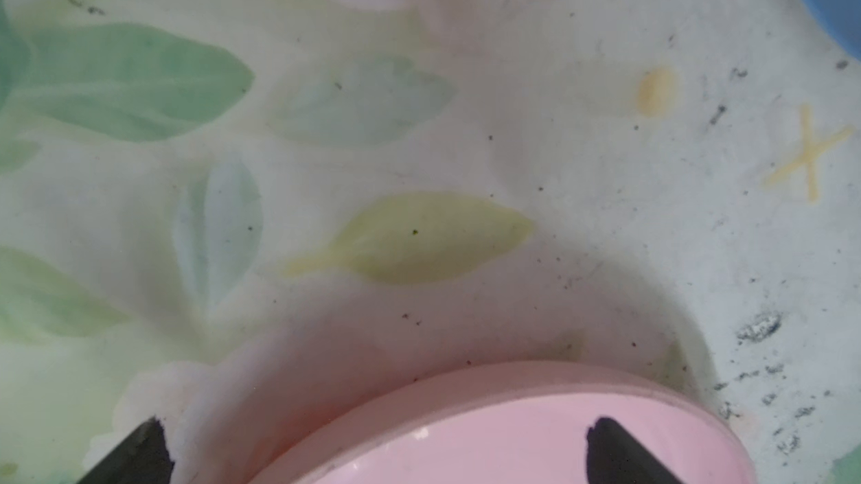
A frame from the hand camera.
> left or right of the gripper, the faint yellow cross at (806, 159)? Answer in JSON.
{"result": "right"}
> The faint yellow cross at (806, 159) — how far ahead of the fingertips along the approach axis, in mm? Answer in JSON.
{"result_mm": 66}
